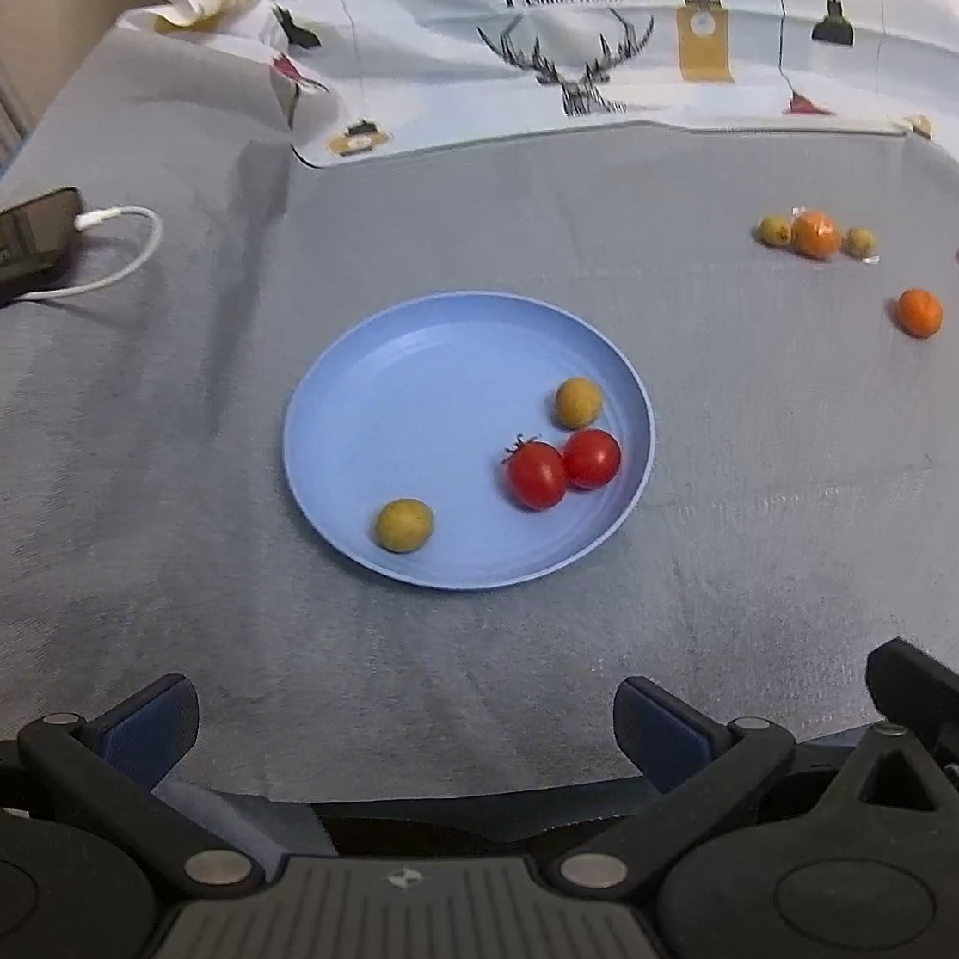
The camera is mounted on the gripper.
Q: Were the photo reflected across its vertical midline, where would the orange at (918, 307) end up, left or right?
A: Left
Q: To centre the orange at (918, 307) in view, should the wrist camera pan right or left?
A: Right
